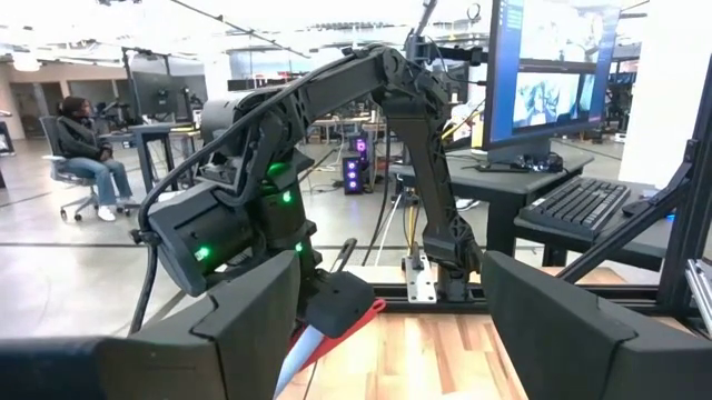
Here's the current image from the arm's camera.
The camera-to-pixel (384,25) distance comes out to 490.4 centimeters.
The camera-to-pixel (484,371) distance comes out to 49.9 centimeters.
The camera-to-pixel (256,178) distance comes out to 27.6 centimeters.
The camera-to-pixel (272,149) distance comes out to 27.7 centimeters.
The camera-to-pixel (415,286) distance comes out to 67.7 centimeters.
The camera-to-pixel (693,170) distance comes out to 52.3 centimeters.
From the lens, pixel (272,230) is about 31.3 centimeters away.
